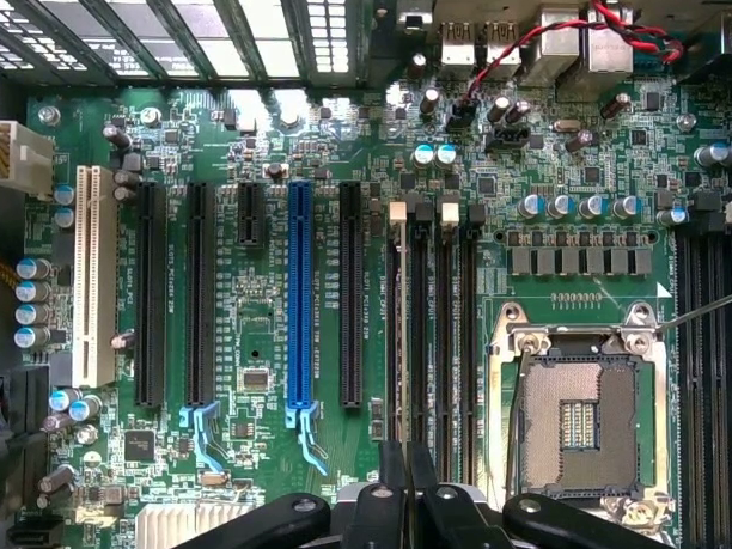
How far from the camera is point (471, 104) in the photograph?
18.3cm

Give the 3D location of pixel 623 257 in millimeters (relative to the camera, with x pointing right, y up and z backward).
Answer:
(108, 7, -196)

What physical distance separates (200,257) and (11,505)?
114mm

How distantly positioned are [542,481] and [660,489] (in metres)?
0.05

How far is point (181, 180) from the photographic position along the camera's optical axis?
0.20 meters

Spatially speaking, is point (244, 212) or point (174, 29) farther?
point (244, 212)

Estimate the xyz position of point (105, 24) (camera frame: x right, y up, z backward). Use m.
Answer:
(-0.086, 0.083, -0.155)

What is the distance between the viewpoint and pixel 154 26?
0.16m

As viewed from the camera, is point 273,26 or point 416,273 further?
point 416,273

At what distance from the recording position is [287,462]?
193mm

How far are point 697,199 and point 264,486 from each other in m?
0.22

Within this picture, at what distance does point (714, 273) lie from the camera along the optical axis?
0.20 metres

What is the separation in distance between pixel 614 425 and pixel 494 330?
6.5 cm

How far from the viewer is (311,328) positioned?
0.640 feet

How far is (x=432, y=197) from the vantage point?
201 mm

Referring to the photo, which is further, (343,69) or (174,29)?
(343,69)

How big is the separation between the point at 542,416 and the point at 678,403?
0.197 feet

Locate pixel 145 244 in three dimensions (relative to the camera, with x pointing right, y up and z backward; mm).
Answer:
(-90, 12, -191)

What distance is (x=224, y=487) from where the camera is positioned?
7.56 inches

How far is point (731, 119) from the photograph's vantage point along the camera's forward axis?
20.4 centimetres
